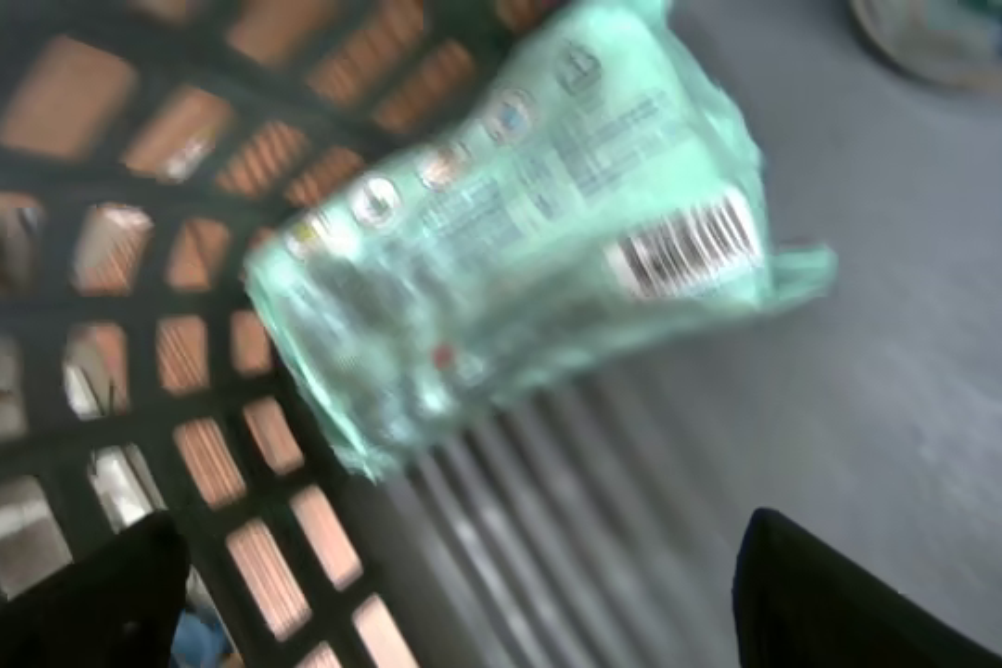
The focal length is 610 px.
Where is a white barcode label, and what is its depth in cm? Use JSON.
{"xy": [696, 247], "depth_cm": 12.3}
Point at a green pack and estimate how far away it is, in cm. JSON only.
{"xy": [544, 242], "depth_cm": 13.3}
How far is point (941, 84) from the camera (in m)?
0.121
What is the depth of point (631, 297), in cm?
12.7
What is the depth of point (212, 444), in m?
0.153
